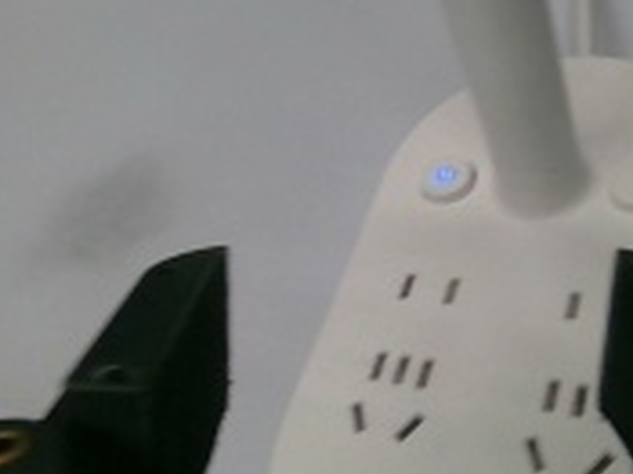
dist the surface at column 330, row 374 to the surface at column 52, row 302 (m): 0.149
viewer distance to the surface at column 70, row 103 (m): 0.386
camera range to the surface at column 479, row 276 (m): 0.200
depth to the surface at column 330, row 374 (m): 0.201
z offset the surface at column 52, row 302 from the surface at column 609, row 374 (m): 0.200
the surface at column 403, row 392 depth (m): 0.189
